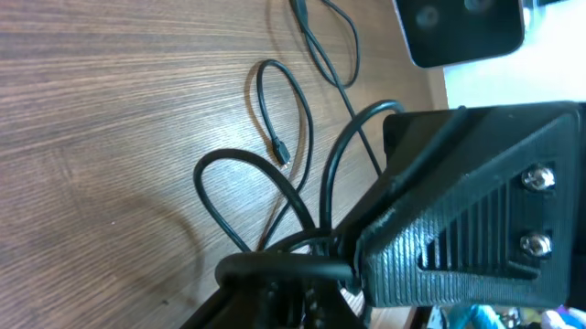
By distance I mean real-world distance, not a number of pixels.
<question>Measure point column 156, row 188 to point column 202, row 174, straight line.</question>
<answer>4.0 cm</answer>
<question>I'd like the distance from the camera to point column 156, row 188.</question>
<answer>20.5 cm</answer>
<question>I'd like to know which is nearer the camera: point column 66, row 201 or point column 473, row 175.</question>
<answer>point column 473, row 175</answer>
